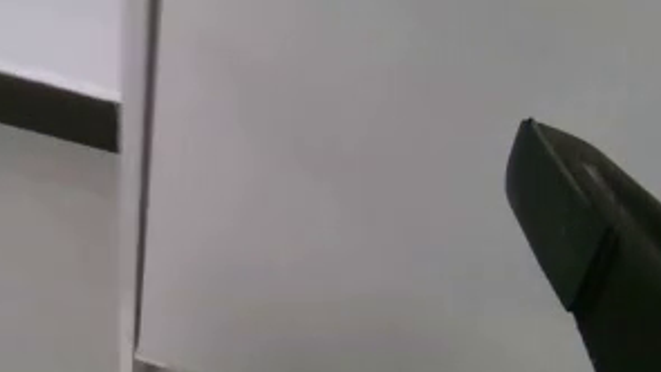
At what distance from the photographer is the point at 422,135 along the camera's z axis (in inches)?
11.92

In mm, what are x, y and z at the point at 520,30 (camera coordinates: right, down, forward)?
(62, -53, 260)

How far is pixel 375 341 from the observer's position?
0.436 meters

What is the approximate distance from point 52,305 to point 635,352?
2.145 ft

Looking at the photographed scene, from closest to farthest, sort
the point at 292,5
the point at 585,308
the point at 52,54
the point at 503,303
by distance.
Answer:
the point at 585,308
the point at 292,5
the point at 503,303
the point at 52,54

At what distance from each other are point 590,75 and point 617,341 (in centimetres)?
18.4

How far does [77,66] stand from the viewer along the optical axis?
2.255 ft

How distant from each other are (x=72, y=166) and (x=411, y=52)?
569mm

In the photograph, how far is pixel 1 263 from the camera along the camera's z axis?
0.678m

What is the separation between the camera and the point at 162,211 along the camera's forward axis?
362 mm

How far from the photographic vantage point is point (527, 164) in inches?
5.15

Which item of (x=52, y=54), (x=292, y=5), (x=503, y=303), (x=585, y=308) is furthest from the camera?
(x=52, y=54)

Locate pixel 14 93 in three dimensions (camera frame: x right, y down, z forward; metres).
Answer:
(-0.330, -0.098, 0.713)

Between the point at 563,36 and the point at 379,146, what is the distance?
8.3 cm

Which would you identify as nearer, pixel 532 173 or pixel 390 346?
pixel 532 173

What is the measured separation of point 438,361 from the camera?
0.444 meters

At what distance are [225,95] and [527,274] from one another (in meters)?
0.170

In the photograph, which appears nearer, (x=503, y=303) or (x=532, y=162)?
(x=532, y=162)

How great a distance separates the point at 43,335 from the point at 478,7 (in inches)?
21.68

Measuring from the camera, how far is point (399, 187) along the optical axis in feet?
1.077

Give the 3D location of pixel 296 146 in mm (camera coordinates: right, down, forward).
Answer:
(-16, -17, 315)

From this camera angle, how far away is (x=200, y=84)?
29.3 centimetres

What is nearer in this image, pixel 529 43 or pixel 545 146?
pixel 545 146
